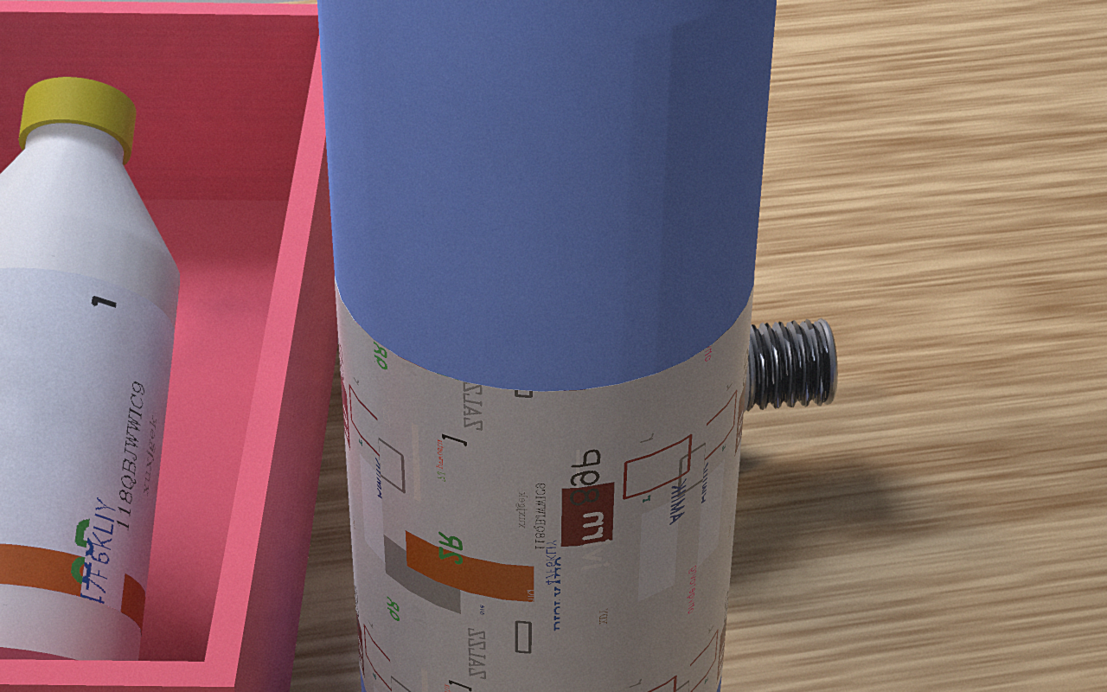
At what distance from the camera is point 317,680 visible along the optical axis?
1.876 ft

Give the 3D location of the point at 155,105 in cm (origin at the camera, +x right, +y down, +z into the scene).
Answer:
(-13.2, -7.9, 72.0)

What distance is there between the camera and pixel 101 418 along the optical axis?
0.53m

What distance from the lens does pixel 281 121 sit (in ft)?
2.38

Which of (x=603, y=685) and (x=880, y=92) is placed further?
(x=880, y=92)

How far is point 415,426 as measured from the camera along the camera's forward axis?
438mm

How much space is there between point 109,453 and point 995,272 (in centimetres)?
32.1

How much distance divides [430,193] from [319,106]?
0.864 feet

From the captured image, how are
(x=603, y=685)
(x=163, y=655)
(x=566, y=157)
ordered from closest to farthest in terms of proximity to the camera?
(x=566, y=157), (x=603, y=685), (x=163, y=655)

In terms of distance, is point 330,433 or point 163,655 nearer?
point 163,655

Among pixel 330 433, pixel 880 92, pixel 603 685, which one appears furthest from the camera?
pixel 880 92

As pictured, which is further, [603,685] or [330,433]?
[330,433]

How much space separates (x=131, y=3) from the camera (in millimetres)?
704

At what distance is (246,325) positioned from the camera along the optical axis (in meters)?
0.69

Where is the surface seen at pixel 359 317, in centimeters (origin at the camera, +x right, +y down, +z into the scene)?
(-3.9, -0.6, 43.6)

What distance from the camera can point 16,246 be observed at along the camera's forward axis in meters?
0.54

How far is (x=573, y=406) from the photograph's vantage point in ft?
1.39

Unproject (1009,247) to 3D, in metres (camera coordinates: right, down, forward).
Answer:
(0.153, -0.033, 0.731)

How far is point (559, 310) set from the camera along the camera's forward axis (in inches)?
16.13

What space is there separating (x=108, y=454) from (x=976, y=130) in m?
0.38

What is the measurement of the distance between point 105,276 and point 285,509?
74 mm

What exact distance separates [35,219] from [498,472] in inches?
6.73

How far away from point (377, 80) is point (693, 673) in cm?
17.0
